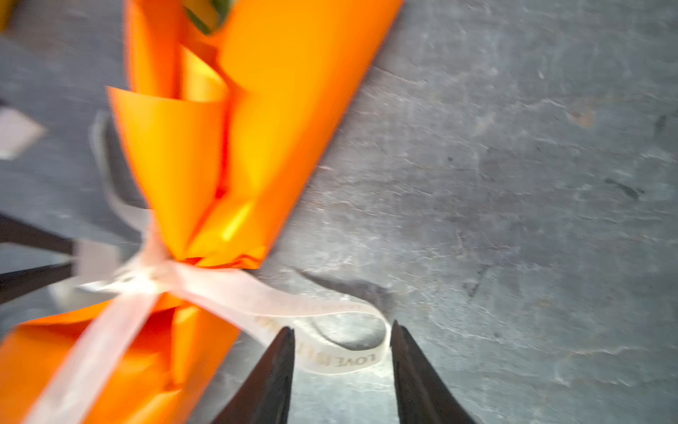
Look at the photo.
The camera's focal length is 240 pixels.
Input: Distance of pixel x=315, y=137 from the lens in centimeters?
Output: 18.5 centimeters.
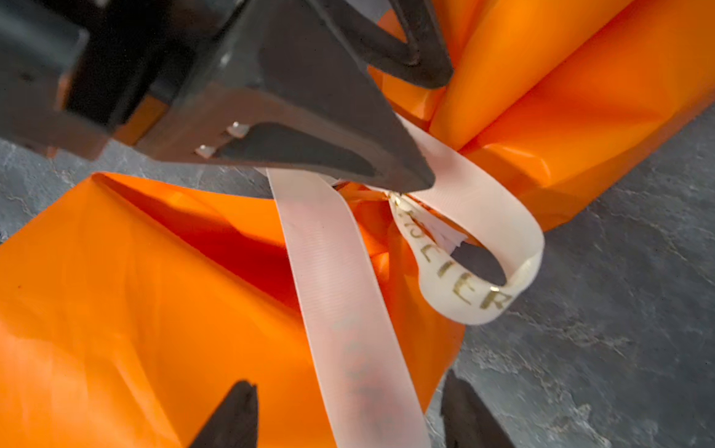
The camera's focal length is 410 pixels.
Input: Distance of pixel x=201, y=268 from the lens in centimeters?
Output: 14.8 centimeters.
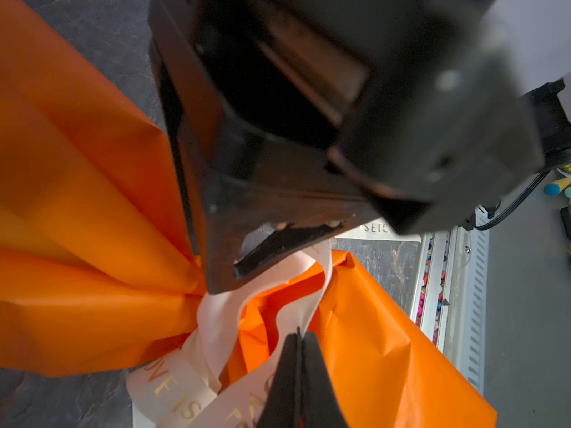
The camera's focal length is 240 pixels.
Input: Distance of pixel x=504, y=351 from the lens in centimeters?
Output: 31.0 centimeters.
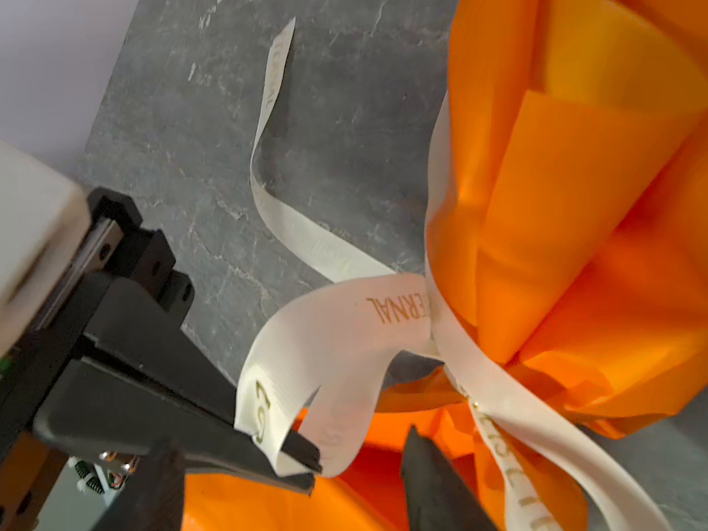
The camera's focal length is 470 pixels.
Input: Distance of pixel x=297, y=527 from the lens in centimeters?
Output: 21.5 centimeters.
